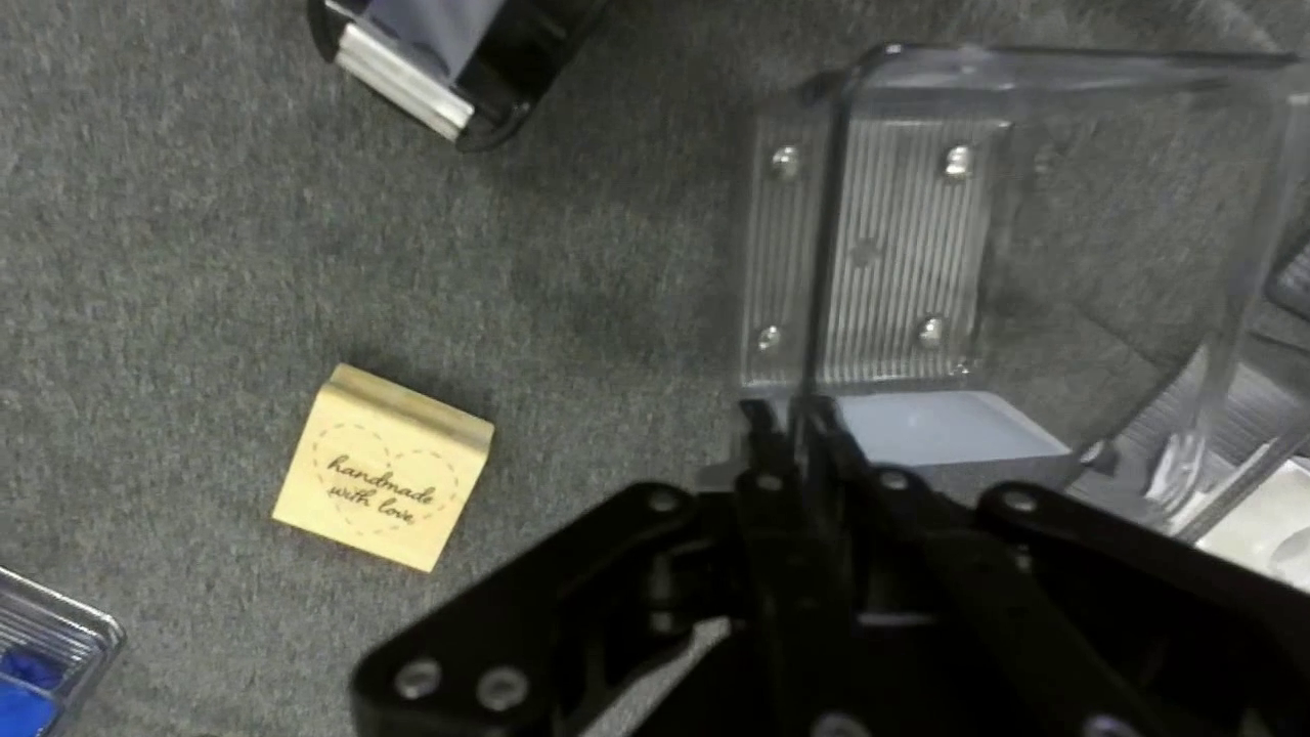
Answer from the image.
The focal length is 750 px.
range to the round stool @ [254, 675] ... Not in this picture
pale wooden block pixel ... [378, 477]
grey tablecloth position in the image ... [572, 256]
